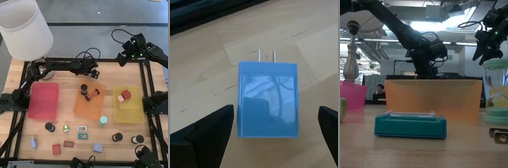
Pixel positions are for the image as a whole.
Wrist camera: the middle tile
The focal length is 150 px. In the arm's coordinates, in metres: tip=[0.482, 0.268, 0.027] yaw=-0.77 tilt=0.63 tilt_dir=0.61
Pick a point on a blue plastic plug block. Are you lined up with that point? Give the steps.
Blue plastic plug block: at (268, 99)
Spot straight below the gripper: (275, 111)
Error right in the image ≈ -0.006 m
Error up in the image ≈ 0.009 m
Image right, in the arm's axes = (cos(yaw), sin(yaw)) = (cos(-0.77), sin(-0.77)) = (0.718, -0.696)
Image up, in the arm's axes = (-sin(yaw), cos(yaw)) = (0.696, 0.718)
Move = error right × image right + error up × image up = -0.006 × (0.718, -0.696) + 0.009 × (0.696, 0.718) = (0.002, 0.011) m
Target = tip + move = (0.482, 0.268) + (0.002, 0.011) = (0.484, 0.279) m
Length of the move = √(0.002² + 0.011²) = 0.011 m
Lined up (within 0.02 m)? 0.011 < 0.02, so yes
